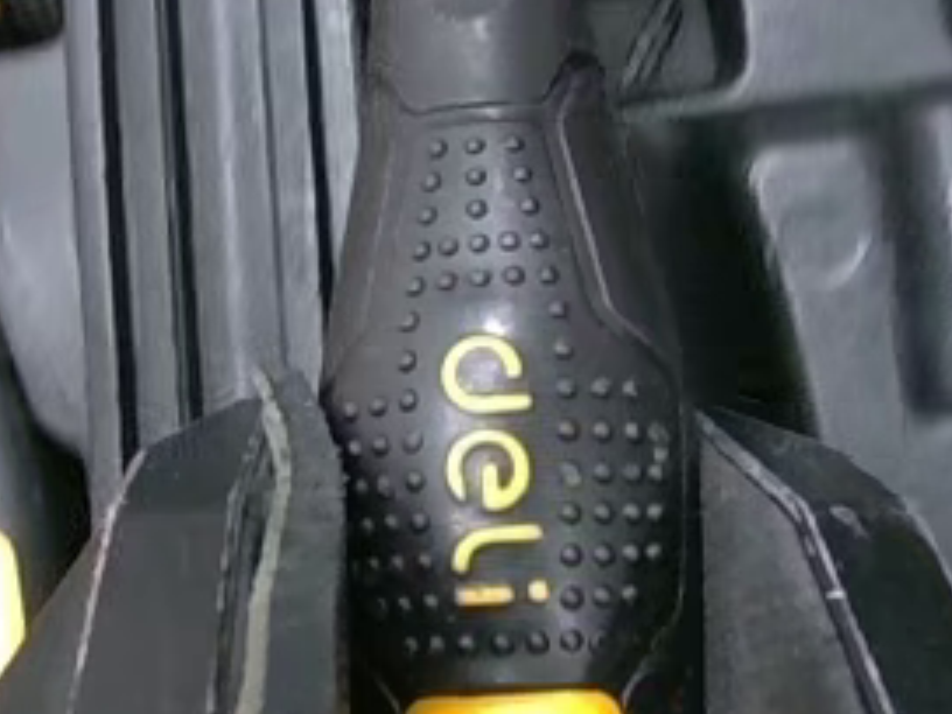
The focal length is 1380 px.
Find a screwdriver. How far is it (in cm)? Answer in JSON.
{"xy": [509, 414], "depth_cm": 8.5}
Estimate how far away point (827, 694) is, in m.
0.066
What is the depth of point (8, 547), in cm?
11.6
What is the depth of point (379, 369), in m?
0.088
